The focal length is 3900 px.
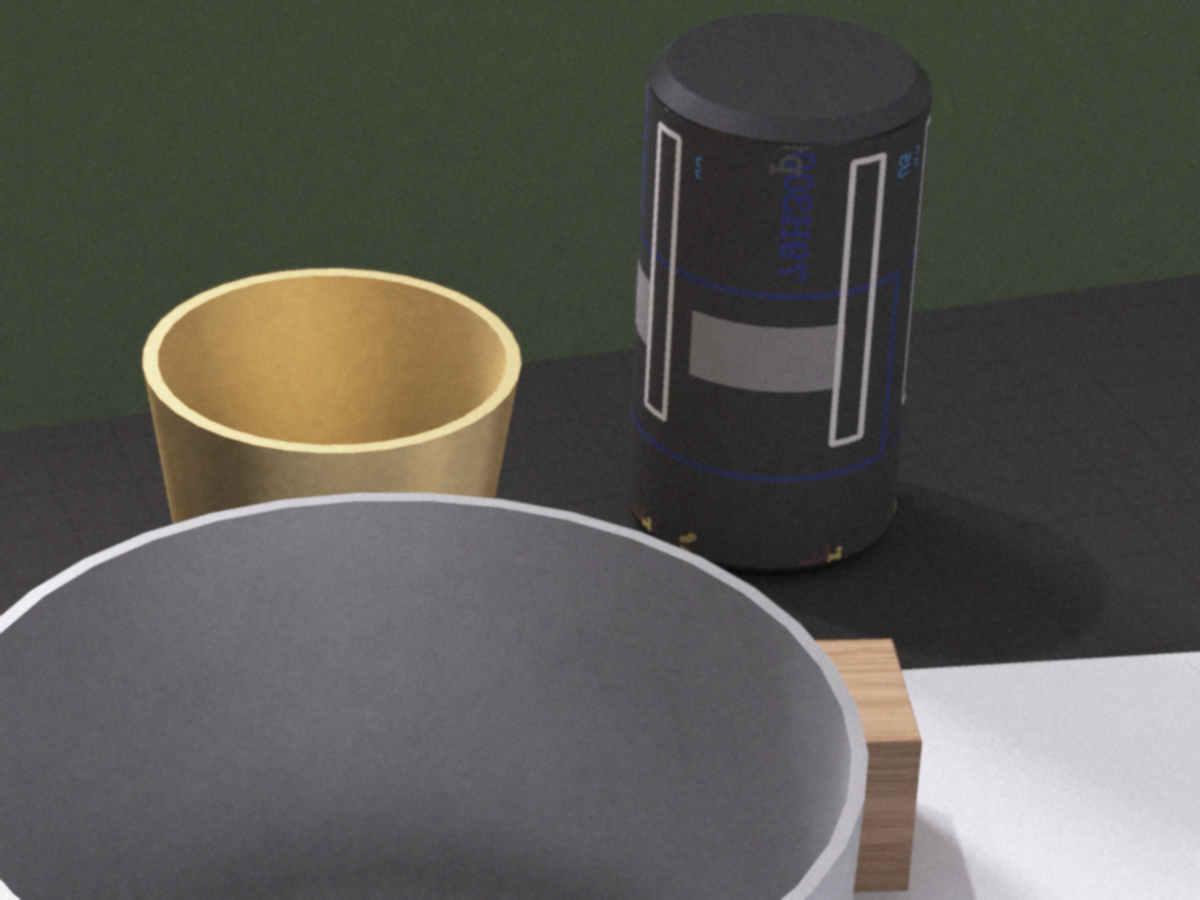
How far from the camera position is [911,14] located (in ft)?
4.272

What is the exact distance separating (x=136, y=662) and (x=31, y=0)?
0.467m

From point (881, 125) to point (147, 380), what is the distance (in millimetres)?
177

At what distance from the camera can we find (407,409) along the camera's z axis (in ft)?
2.910

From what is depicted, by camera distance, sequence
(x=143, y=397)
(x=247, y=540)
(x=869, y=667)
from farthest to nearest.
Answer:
1. (x=143, y=397)
2. (x=869, y=667)
3. (x=247, y=540)

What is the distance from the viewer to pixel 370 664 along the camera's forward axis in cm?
79.8

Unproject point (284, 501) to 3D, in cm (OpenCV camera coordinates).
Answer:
(-6.3, 1.0, 77.8)

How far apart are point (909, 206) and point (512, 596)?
0.169 meters

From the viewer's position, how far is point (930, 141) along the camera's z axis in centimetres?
133.0

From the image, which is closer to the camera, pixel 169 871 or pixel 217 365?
pixel 169 871

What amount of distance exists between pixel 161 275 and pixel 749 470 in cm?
38.7

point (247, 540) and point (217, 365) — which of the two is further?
point (217, 365)

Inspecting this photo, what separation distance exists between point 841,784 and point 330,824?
13.9cm

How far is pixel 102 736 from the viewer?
774mm

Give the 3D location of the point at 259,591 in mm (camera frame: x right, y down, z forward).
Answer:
(-68, 28, 782)

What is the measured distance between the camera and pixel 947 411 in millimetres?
1012

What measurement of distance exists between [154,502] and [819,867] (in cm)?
32.1

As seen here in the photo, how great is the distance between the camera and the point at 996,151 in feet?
4.399

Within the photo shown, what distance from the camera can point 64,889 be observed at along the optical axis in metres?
0.779

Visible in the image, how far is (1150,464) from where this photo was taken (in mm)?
993

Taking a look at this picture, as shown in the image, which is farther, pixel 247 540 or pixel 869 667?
pixel 869 667

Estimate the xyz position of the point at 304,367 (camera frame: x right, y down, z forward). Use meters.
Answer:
(-0.067, -0.019, 0.886)

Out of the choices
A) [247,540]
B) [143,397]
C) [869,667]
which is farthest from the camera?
[143,397]
